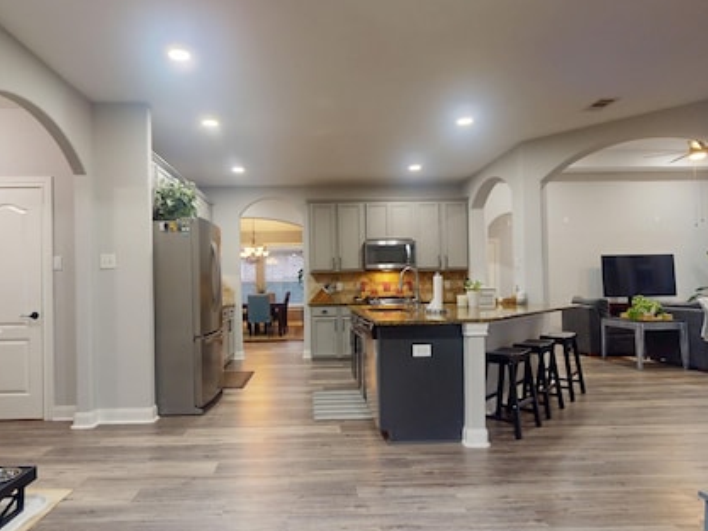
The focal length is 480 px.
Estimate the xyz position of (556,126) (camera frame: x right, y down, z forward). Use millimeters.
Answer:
(2065, -1436, 5167)

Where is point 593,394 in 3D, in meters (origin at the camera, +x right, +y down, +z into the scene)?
(2.42, 1.32, 5.06)

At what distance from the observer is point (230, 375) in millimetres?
6106

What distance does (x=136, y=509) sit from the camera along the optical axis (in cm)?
240

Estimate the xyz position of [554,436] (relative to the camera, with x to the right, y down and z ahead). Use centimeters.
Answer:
(148, 129, 367)

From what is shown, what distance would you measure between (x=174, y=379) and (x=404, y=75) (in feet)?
10.6

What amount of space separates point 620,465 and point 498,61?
2834mm

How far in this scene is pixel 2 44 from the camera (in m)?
2.76

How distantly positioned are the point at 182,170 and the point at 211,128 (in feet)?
6.18

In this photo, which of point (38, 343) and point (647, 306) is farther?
point (647, 306)

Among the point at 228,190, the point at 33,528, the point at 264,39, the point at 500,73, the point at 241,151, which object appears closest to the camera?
the point at 33,528

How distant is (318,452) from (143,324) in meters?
1.87

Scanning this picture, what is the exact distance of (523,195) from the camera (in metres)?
5.66

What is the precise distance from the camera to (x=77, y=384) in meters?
3.91

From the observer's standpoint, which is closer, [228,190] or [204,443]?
[204,443]

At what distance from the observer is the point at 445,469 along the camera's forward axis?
9.93 ft

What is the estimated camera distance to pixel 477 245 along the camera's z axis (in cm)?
764

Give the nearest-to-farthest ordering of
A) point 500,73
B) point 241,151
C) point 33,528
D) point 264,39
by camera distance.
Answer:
point 33,528, point 264,39, point 500,73, point 241,151

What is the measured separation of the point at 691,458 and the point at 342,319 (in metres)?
4.74

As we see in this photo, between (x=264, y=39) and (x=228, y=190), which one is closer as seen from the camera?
(x=264, y=39)

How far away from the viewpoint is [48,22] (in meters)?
2.70

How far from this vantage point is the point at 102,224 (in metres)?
3.95

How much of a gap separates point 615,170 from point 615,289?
2.07 m
